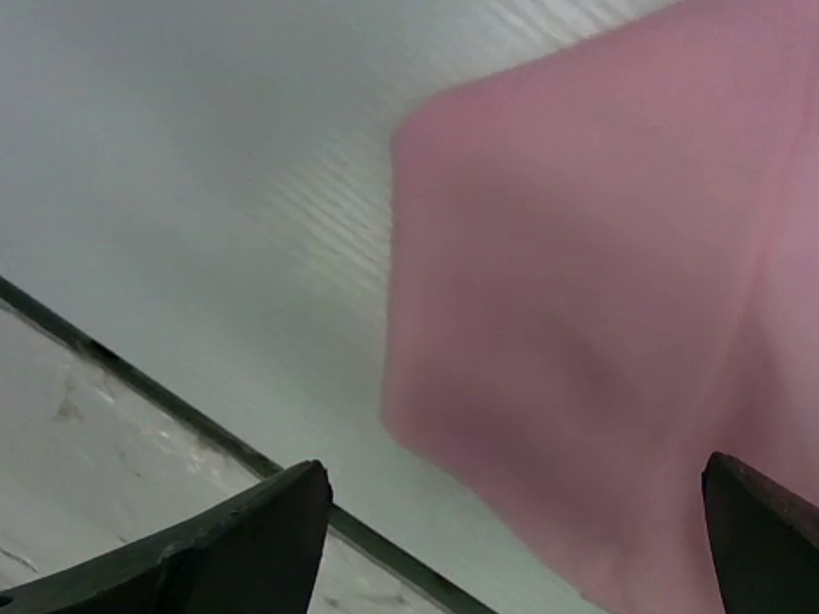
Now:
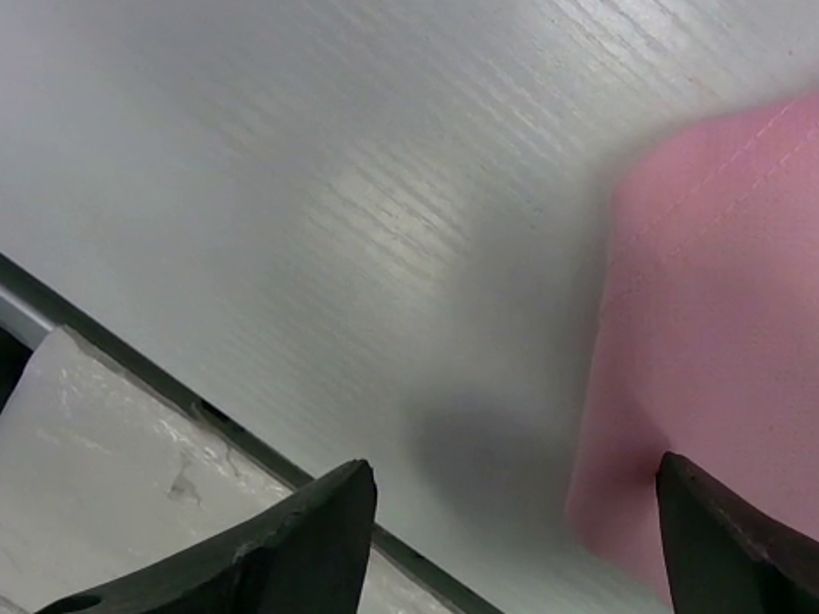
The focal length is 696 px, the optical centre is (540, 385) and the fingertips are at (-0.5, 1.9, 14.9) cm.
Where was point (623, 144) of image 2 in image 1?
[398, 104]
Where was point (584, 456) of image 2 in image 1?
[393, 361]
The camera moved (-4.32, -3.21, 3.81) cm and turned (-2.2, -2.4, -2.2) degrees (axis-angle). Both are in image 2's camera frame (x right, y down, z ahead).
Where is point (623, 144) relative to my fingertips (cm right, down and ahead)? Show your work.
Same point in image 1: (398, 104)
Lens distortion: small
Corrected for the turn = (398, 104) rotated by (2.2, 2.4, 2.2) degrees = (438, 70)
Disparity in x = 438 - 623 = -185 px
Pixels from centre = 438 - 540 = -102 px
Depth = (focal length * move right - pixels from centre * move ahead) / disparity = (696 * (-4.32) - (-102) * 3.81) / (-185) = (-3006.72 - (-388.62)) / (-185) = -2618.1 / (-185) = 14.2 cm
Right of the camera = (x - centre x) * depth / focal length = (623 - 540) * 14.2 / 696 = 1.7 cm
Down from the camera = (y - centre y) * depth / focal length = (144 - 385) * 14.2 / 696 = -4.9 cm
Offset = (right, down, depth) - fingertips = (1.7, -4.9, 14.2) - (-0.5, 1.9, 14.9) = (2.2, -6.8, -0.7) cm
Between the fingers? no
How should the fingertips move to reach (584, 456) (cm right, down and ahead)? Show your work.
Same point in image 1: (393, 361)
Lens distortion: small
Corrected for the turn = (393, 361) rotated by (2.2, 2.4, 2.2) degrees = (424, 329)
Disparity in x = 424 - 584 = -160 px
Pixels from centre = 424 - 540 = -116 px
Depth = (focal length * move right - pixels from centre * move ahead) / disparity = (696 * (-4.32) - (-116) * 3.81) / (-160) = (-3006.72 - (-441.96)) / (-160) = -2564.76 / (-160) = 16.0 cm
Right of the camera = (x - centre x) * depth / focal length = (584 - 540) * 16.0 / 696 = 1.0 cm
Down from the camera = (y - centre y) * depth / focal length = (456 - 385) * 16.0 / 696 = 1.6 cm
Offset = (right, down, depth) - fingertips = (1.0, 1.6, 16.0) - (-0.5, 1.9, 14.9) = (1.5, -0.3, 1.1) cm
Between the fingers? maybe
